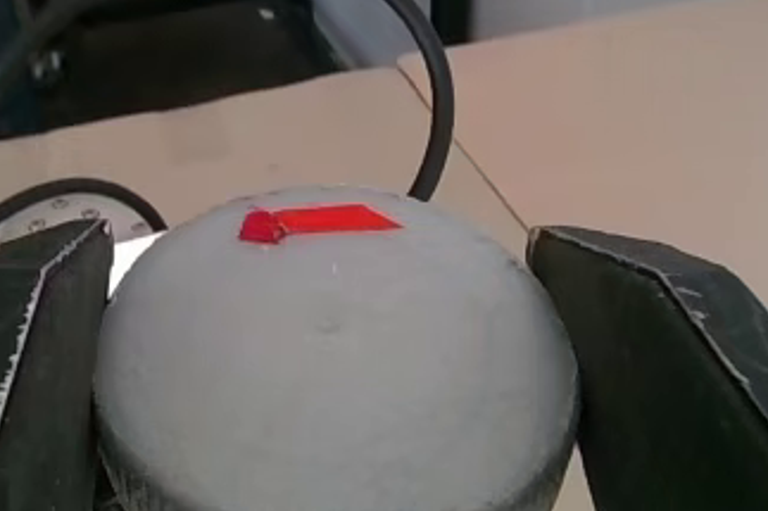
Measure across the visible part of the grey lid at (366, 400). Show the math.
Physical size ≈ 4.3 cm
Edge pixels: (96, 400), (576, 400)
Size in pixels = 576 - 96 = 480 px
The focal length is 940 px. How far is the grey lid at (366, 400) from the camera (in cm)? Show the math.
Depth = focal length * physical size / size in pixels = 940 * 4.3 / 480 = 8.4 cm
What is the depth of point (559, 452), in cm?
7.9
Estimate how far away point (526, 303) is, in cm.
9.2
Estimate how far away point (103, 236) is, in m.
0.094
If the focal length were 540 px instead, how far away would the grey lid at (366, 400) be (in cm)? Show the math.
Depth = focal length * physical size / size in pixels = 540 * 4.3 / 480 = 4.8 cm
